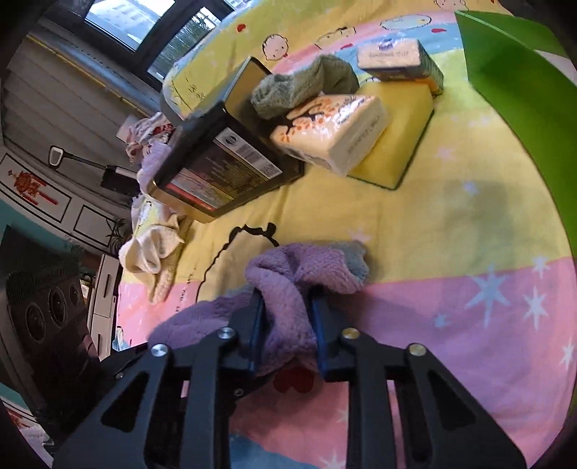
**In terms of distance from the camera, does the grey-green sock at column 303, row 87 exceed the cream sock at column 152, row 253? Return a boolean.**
False

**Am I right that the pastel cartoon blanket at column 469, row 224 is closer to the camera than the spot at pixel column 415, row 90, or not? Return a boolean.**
True

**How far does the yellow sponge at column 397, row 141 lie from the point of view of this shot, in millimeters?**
I'd estimate 114 millimeters.

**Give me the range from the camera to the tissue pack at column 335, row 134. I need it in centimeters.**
The depth is 11 centimeters.

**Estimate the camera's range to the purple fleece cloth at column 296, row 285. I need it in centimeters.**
Approximately 11 centimeters.

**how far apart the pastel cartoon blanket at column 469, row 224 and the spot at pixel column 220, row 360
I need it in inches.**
Around 5 inches, point to point.

